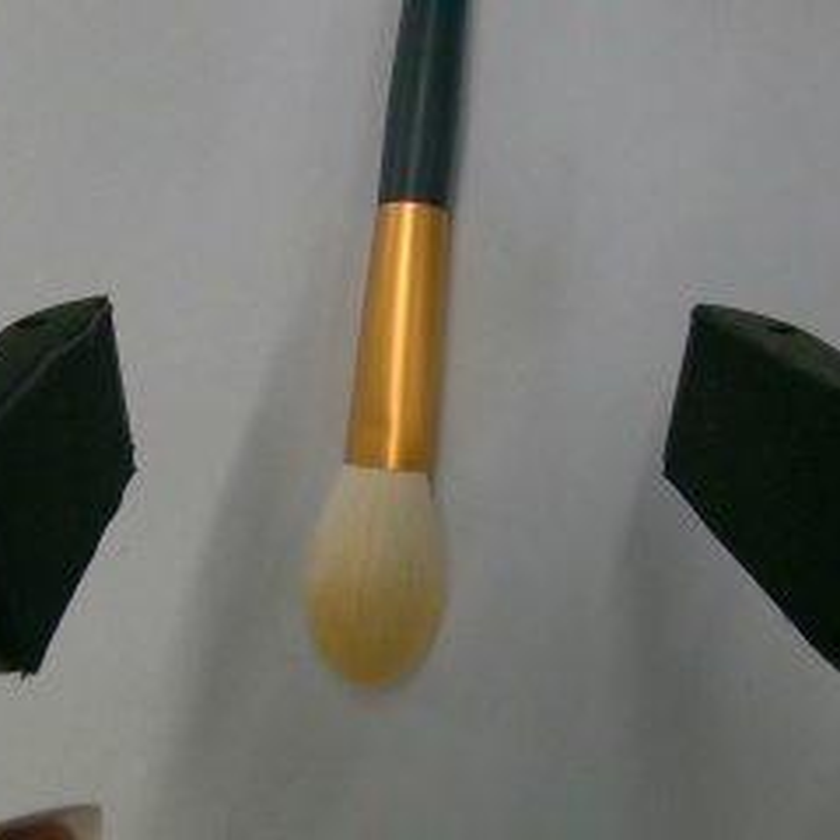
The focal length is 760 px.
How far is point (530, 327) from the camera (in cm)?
14.1
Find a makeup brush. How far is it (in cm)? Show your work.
Position in the image: (400, 369)
Endpoints: (371, 681), (393, 69)
Apparent size = √((393 - 371)² + (681 - 69)²) = 612 px
True size ≈ 10.8 cm
Depth = focal length · true size / apparent size = 760 · 10.8 / 612 = 13.4 cm
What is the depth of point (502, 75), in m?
0.143
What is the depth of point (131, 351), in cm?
14.6
